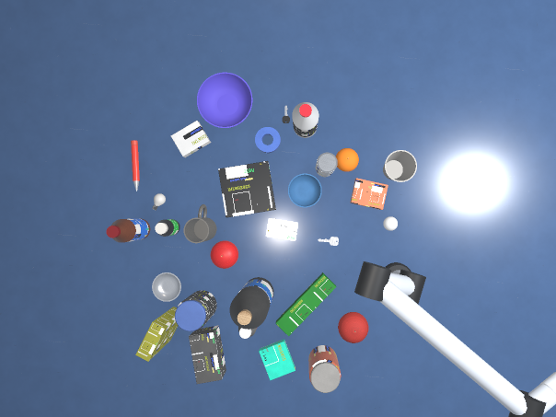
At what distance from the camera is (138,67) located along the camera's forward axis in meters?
1.313

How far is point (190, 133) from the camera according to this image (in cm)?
127.4

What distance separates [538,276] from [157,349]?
1053 mm

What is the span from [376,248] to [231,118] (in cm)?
55.0

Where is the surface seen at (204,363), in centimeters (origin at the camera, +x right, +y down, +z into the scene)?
(-19.4, 41.2, 121.7)

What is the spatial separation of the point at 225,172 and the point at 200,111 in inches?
7.02

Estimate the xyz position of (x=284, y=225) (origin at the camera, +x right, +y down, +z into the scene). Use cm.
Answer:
(2.0, 4.7, 128.4)

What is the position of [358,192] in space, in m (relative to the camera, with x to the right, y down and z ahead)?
(0.224, -0.043, 1.247)

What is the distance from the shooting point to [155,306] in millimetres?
1303

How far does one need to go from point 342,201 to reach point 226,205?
0.326 meters

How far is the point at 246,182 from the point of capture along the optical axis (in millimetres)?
1270

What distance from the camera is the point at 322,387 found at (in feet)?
3.689

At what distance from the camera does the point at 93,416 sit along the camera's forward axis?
130.9cm

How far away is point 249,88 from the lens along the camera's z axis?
4.070ft

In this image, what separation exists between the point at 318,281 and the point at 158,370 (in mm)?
520

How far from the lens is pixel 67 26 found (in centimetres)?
132.5

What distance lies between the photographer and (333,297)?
1275 millimetres
